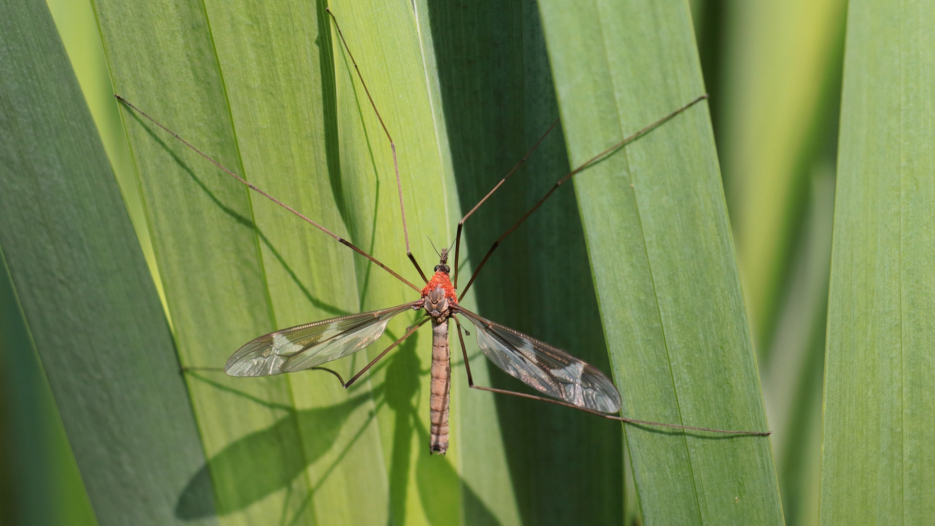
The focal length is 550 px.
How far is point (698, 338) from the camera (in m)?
0.05
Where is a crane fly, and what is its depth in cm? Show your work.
Position in the image: (437, 308)
Opposite edges: (119, 97), (764, 434)
Apparent size = sqrt((764 - 119)^2 + (434 - 97)^2) = 728 px
Actual size ≈ 7.8 cm
Distance = focal length * actual size / apparent size = 550 * 7.8 / 728 = 5.9 cm
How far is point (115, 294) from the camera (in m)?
0.06
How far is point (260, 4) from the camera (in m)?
0.05
